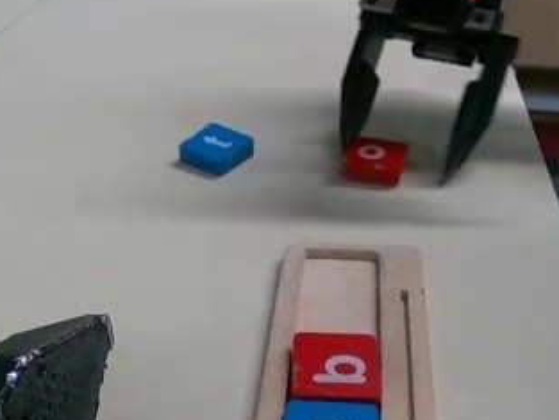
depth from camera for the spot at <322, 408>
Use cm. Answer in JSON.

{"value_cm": 22.9}

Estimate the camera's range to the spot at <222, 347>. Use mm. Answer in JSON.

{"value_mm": 267}

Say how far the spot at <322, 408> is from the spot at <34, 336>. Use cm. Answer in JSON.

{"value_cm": 15.9}

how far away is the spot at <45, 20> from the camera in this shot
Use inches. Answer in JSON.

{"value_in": 23.3}

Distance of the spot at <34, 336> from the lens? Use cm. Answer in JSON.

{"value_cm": 8.5}

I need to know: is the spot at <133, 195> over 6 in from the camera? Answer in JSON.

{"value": true}

